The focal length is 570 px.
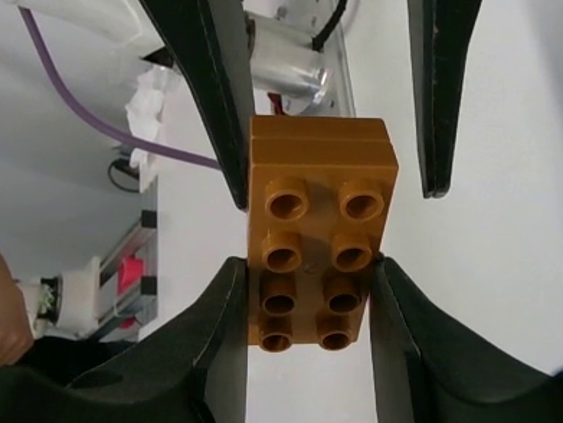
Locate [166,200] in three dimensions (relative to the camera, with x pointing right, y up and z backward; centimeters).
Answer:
(-17.7, 1.8, -89.5)

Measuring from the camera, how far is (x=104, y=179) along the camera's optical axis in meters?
1.564

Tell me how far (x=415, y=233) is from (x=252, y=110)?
267mm

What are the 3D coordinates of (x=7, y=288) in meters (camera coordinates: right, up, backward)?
(-0.495, -0.139, -1.067)

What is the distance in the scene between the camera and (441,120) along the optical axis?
0.133 meters

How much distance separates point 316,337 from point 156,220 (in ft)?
2.607

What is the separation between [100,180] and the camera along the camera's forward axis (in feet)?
5.138

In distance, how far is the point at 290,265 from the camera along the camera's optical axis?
0.133m

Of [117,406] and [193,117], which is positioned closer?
[117,406]

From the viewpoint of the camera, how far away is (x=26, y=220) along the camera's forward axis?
1.662 m

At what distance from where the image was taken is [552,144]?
309mm

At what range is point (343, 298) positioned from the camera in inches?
5.66

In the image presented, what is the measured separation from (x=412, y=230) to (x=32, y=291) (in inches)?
34.50

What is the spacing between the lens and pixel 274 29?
501 millimetres

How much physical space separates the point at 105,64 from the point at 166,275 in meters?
0.562

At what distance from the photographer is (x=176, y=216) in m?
0.846

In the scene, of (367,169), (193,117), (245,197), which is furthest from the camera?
(193,117)

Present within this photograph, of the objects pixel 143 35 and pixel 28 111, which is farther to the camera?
pixel 28 111

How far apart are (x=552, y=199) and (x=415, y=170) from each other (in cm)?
11.8

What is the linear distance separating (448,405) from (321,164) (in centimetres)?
6.5

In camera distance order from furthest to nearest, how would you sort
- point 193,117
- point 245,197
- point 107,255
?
point 107,255 > point 193,117 > point 245,197

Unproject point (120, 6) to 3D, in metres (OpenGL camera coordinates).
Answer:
(-0.118, 0.151, -0.417)

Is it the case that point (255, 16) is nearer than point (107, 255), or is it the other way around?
point (255, 16)
